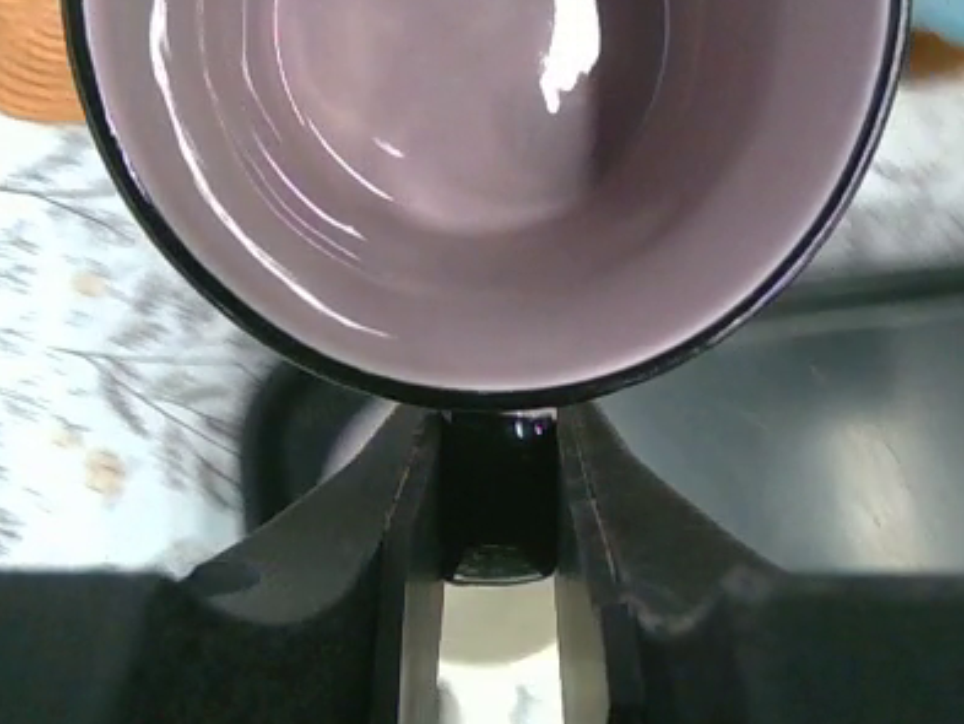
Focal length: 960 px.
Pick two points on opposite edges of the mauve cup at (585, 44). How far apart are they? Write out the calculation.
Actual span ≈ 8.6 cm
Edge pixels: (69, 44), (901, 44)
Span in the image = 901 − 69 = 832 px
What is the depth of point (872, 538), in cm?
36.5
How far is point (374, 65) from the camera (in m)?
0.124
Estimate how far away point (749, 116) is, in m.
0.116
